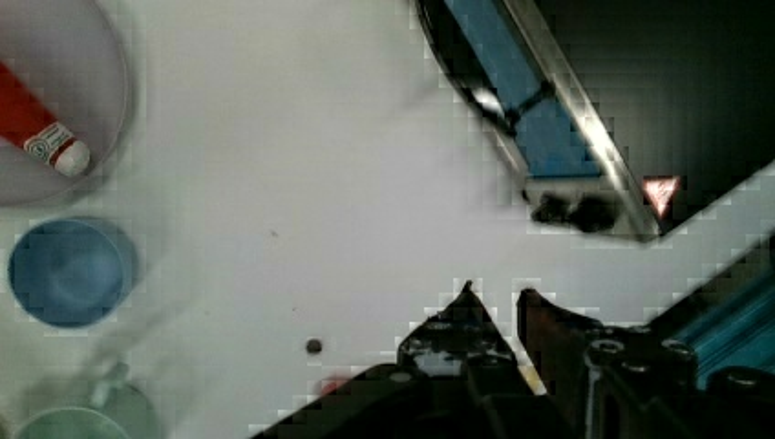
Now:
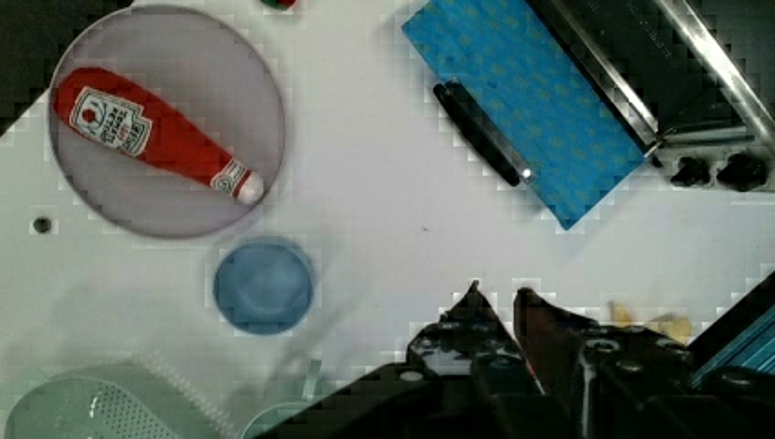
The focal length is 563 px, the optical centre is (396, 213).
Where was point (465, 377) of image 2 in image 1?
on the gripper
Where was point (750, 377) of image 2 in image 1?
on the gripper
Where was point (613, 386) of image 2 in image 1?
on the gripper
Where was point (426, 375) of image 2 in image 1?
on the gripper
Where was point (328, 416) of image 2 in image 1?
on the gripper
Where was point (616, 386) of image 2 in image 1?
on the gripper
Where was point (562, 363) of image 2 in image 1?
on the gripper
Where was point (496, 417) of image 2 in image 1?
on the gripper
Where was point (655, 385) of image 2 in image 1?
on the gripper
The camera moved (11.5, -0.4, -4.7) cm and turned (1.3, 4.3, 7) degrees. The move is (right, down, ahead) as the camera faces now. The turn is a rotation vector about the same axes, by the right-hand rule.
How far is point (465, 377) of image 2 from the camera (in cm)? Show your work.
Match in image 1: it moves with the camera, so can't triangulate
Depth ≈ 10.8 cm
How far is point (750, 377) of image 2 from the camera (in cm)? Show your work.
Match in image 1: it moves with the camera, so can't triangulate
Depth ≈ 11.2 cm
